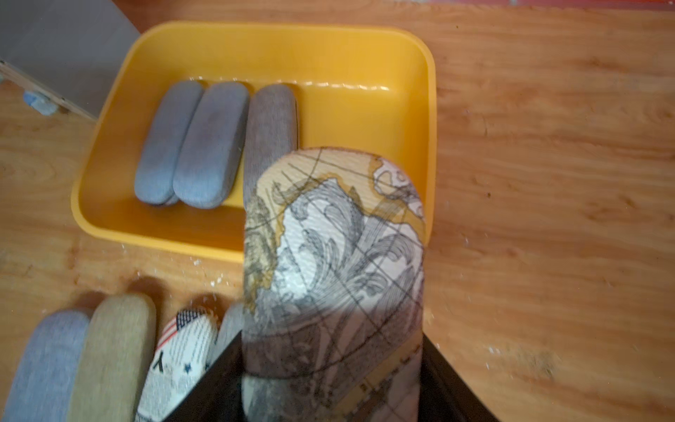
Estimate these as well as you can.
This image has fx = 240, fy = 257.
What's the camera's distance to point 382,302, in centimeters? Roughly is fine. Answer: 6
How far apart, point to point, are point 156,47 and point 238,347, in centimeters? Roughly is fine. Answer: 38
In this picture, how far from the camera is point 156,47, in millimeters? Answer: 306
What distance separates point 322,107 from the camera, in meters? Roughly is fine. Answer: 0.32
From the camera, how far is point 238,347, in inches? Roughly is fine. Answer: 3
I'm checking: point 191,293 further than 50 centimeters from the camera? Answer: No
